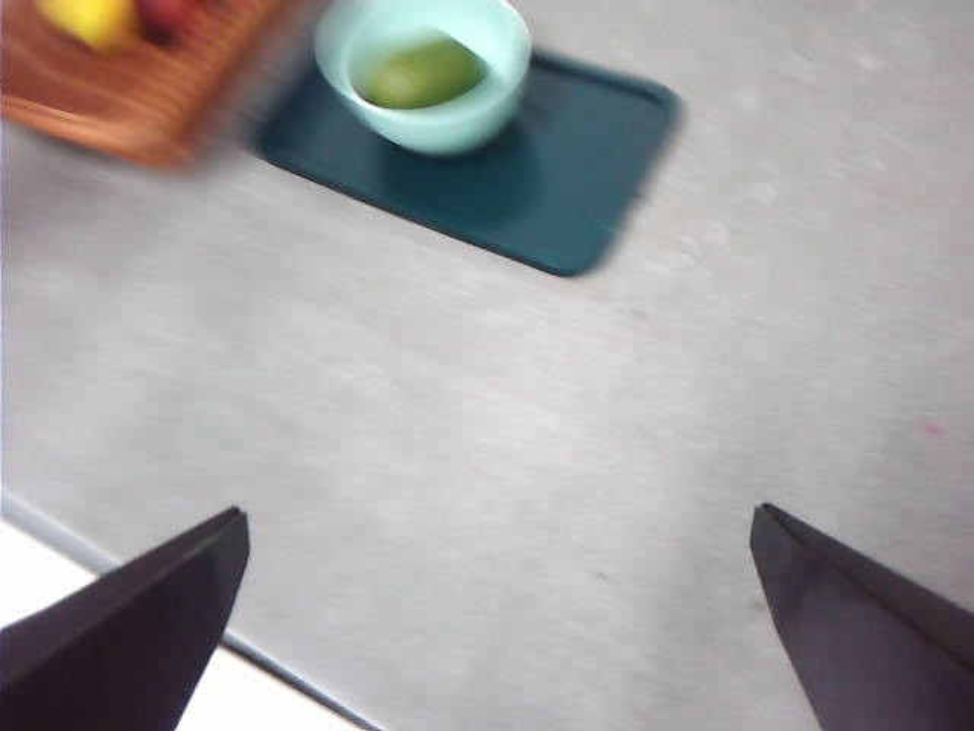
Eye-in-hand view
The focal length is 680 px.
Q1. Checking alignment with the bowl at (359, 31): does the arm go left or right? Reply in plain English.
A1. The answer is left.

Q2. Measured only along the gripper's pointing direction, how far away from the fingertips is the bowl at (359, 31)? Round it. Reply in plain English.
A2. Something like 39cm.

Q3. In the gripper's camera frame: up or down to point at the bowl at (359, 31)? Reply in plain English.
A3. Direction: up.

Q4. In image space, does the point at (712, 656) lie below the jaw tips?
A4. Yes.

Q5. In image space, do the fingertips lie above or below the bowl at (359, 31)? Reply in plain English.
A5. The fingertips appear below the bowl at (359, 31) in the image.

